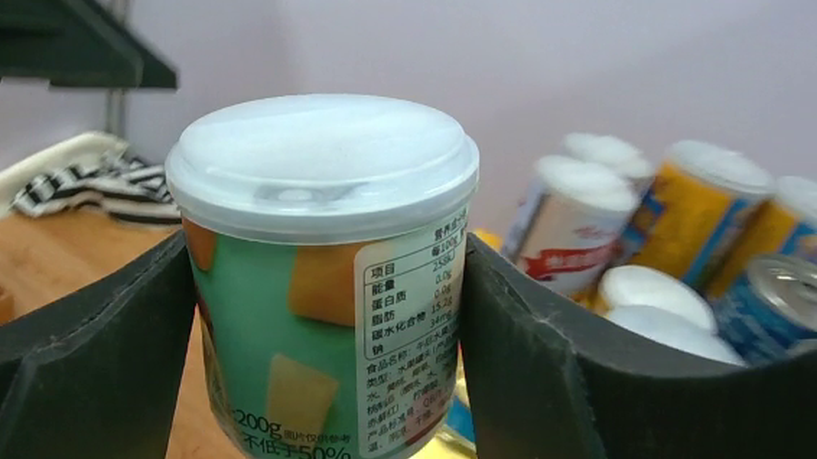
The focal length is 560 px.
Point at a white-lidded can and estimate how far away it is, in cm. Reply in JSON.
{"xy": [578, 205], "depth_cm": 34.0}
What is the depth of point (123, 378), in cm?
9.4
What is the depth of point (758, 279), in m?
0.324
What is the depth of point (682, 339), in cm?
29.2
